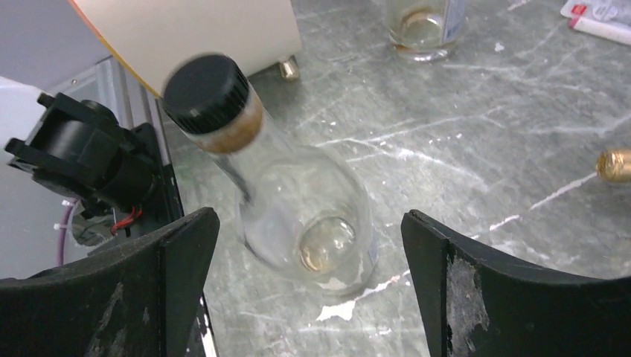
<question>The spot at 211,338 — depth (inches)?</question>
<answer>12.5 inches</answer>
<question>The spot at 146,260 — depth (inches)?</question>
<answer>3.6 inches</answer>
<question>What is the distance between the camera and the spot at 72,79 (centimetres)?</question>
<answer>54.7 centimetres</answer>
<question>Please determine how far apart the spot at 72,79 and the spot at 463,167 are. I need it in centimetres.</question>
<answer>63.3 centimetres</answer>
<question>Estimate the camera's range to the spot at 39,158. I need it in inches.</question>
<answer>10.6 inches</answer>
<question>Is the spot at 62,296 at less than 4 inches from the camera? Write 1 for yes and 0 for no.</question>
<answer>1</answer>
